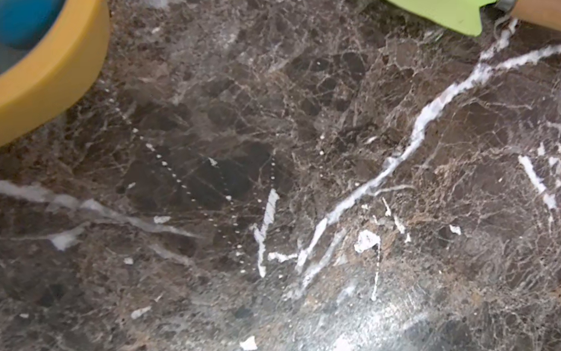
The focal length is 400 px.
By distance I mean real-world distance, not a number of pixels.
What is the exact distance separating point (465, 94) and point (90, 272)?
0.633 feet

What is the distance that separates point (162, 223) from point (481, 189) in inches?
6.35

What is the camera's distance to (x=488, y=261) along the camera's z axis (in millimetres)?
207

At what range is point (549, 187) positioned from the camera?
217 mm

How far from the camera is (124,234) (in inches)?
7.09

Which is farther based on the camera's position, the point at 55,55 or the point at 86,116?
the point at 86,116

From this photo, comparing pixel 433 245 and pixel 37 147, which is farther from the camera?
pixel 433 245

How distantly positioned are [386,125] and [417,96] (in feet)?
0.076

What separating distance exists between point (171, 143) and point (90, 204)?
38mm

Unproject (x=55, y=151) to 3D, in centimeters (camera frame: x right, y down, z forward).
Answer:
(-8.2, -0.7, 17.9)

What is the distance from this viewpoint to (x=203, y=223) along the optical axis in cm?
18.5

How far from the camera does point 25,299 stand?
0.568ft

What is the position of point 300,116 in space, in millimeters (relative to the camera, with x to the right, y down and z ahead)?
(11, -24, 195)

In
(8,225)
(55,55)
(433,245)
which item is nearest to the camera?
(55,55)

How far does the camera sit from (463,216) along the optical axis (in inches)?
8.10

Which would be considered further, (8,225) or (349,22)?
(349,22)

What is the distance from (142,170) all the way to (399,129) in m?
0.118

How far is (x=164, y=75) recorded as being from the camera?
0.615 feet

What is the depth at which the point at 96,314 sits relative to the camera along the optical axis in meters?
0.176

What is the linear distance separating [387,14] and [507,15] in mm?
74

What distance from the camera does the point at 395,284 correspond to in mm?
197

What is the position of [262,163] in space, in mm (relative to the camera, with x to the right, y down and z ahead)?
(-6, -4, 191)

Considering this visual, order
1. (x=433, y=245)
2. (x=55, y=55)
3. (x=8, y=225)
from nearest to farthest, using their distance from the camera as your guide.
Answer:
(x=55, y=55)
(x=8, y=225)
(x=433, y=245)
